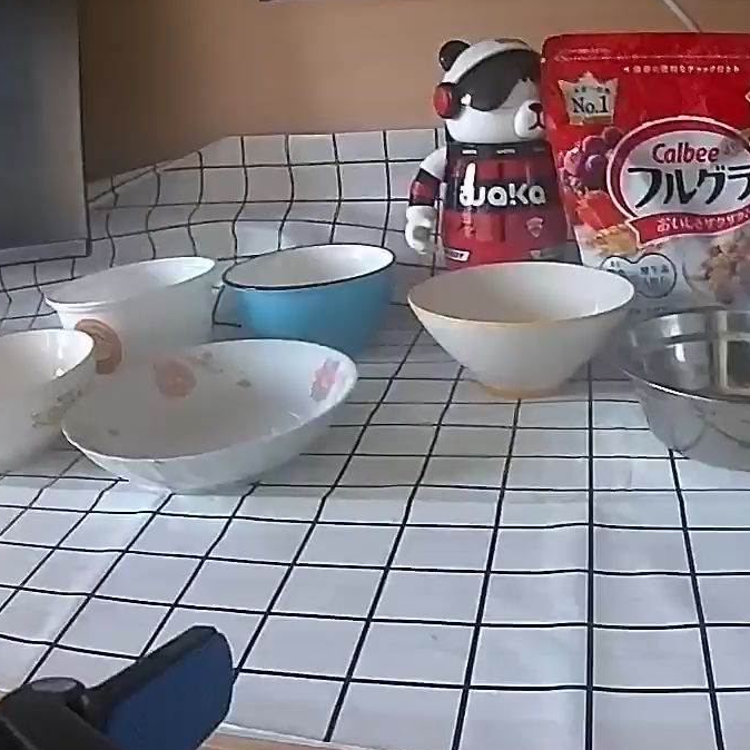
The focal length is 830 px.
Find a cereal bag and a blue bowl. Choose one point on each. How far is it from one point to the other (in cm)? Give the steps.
Cereal bag: at (674, 136), depth: about 60.6 cm
Blue bowl: at (316, 292), depth: about 58.5 cm
Gap in the image plane: about 29.8 cm
Depth gap = 60.6 - 58.5 = 2.1 cm
Total distance = sqrt(gap in the image plane^2 + depth gap^2) = sqrt(29.8^2 + 2.1^2) = 29.9 cm
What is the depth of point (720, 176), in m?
0.617
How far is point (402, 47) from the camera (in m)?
0.699
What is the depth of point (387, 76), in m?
0.712
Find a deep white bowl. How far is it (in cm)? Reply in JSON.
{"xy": [7, 403], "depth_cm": 44.4}
